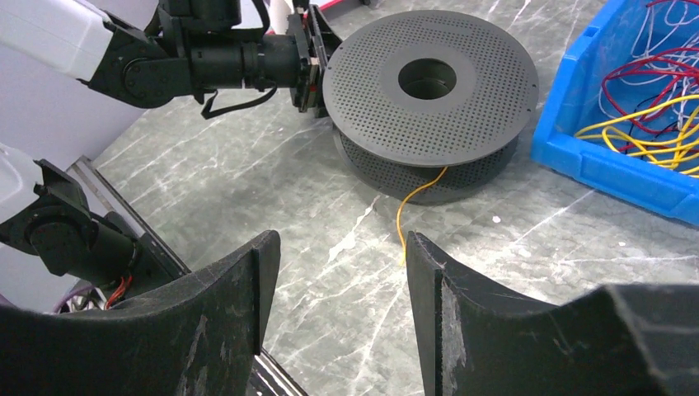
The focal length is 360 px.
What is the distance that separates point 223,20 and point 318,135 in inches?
7.01

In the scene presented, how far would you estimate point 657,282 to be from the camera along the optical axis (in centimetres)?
26.8

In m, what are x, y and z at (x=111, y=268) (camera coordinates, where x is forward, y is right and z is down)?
(0.403, -0.278, 0.082)

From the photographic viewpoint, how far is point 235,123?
0.54 m

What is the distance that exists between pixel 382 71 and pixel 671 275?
29.1 centimetres

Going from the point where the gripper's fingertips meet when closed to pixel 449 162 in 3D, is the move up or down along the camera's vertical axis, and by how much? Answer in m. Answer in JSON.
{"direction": "up", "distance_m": 0.047}

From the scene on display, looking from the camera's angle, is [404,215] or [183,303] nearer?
[183,303]

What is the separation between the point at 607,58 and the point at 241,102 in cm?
47.8

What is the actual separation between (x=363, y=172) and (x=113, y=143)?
503 mm

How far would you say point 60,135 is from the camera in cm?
59.5

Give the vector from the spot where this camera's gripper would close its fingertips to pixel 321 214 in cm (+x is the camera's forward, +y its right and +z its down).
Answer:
(25.1, -3.2, 0.1)

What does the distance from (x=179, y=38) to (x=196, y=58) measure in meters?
0.02

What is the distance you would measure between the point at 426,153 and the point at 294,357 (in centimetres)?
21.7

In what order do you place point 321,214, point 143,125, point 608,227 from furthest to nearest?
point 143,125 → point 321,214 → point 608,227

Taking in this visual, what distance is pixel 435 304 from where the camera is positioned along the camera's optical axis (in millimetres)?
92

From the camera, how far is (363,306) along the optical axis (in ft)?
1.08

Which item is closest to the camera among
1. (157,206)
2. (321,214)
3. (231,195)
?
(321,214)

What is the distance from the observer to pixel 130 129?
63.3 cm

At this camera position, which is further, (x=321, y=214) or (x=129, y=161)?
(x=129, y=161)

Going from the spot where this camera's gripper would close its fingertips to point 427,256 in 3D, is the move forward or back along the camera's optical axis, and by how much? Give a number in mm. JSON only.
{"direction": "back", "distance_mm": 39}

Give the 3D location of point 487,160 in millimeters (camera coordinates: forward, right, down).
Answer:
(352, 130, -35)

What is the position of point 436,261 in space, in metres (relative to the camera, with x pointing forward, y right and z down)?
(0.105, 0.024, 0.019)

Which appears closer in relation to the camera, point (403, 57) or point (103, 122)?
point (403, 57)

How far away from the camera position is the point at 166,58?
12.58 inches

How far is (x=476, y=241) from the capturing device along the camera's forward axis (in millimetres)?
328

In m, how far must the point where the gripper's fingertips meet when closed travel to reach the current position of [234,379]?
0.07

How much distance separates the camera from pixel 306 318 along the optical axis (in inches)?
13.46
